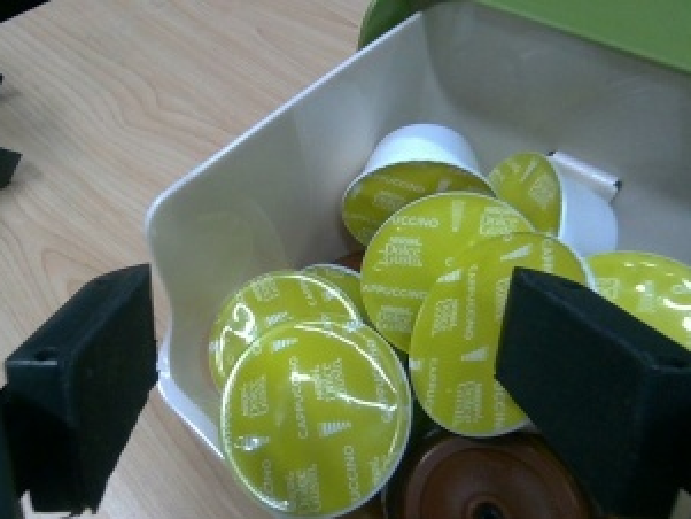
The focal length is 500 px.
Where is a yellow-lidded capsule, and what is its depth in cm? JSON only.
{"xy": [313, 419], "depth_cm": 13.0}
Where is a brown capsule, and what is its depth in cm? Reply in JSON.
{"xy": [492, 506], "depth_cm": 10.8}
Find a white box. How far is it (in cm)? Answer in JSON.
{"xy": [251, 219], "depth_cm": 16.0}
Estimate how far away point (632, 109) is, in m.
0.151
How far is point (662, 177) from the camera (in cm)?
15.7
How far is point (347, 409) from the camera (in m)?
0.128
